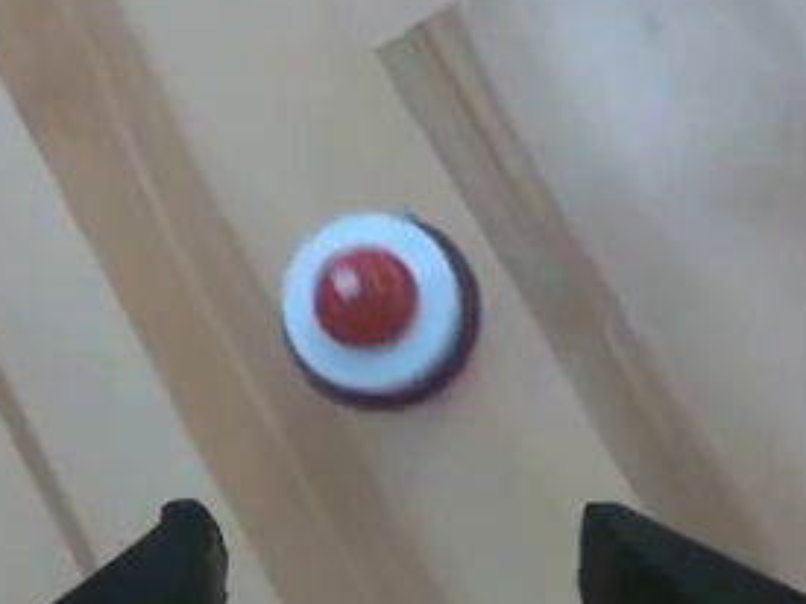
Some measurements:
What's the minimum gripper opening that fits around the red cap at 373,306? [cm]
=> Approx. 1.5 cm.
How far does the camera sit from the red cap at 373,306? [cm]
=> Approx. 14.2 cm.
